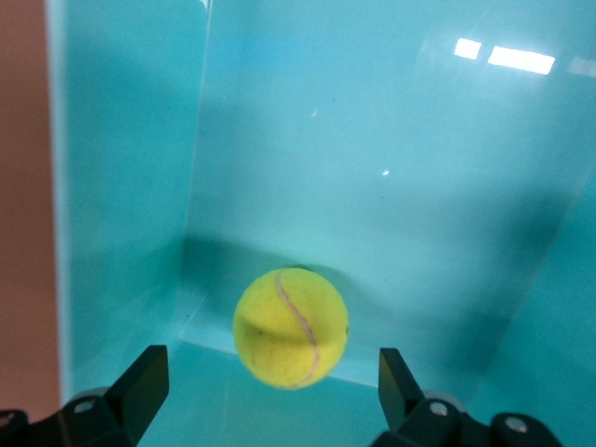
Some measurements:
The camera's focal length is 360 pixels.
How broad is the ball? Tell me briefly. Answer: About 6.2 cm across.
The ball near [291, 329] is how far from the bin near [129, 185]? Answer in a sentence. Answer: I get 10.0 cm.
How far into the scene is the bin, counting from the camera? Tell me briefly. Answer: About 15.6 cm from the camera.
